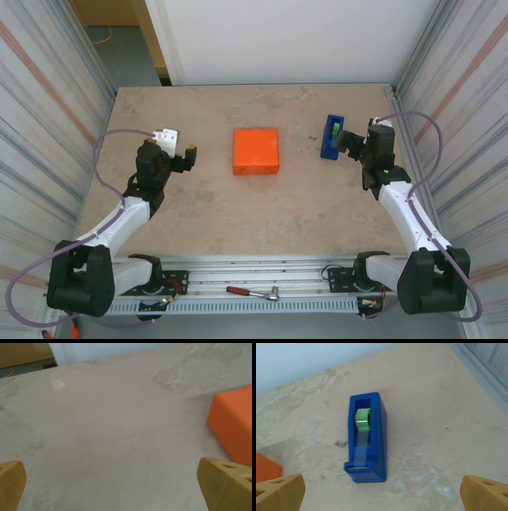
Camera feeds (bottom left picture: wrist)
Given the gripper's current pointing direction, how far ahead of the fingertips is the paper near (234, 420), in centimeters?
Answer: 12.7 centimetres
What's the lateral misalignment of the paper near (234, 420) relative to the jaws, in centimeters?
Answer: right 16.6 centimetres
